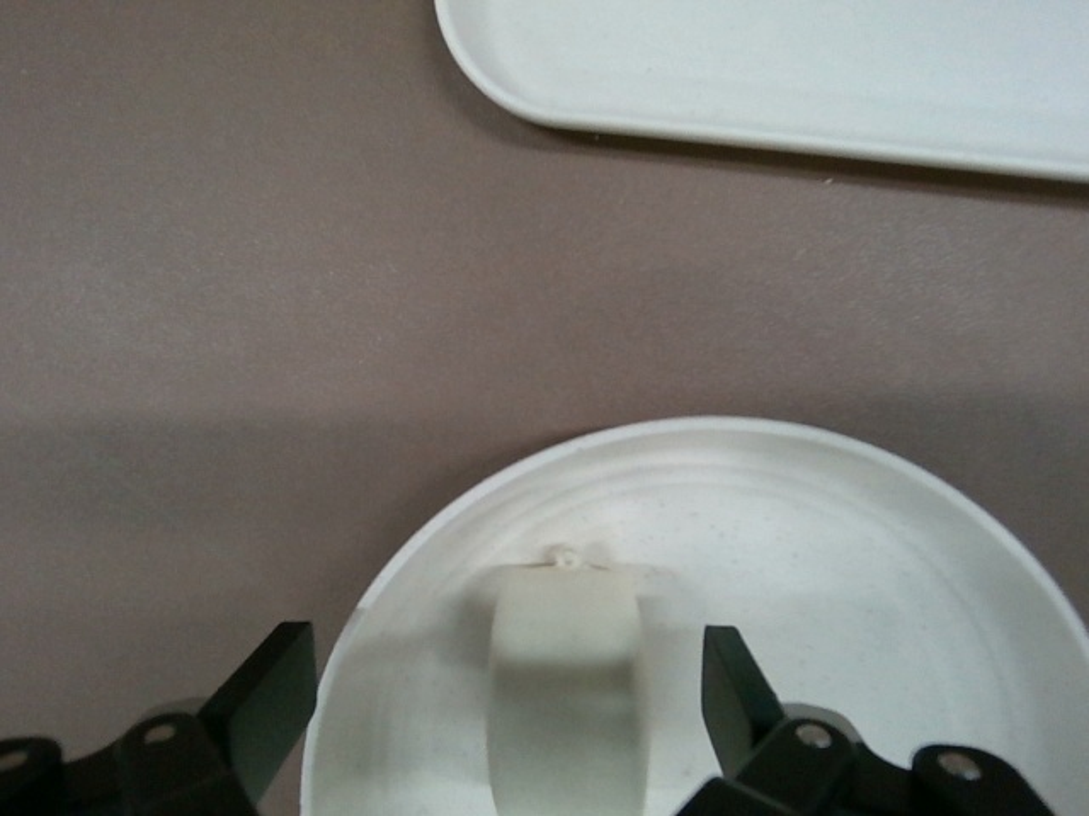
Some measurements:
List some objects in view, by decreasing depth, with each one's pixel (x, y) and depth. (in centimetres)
1. white round plate: [865, 587], 17.1 cm
2. white rectangular tray: [994, 85], 15.9 cm

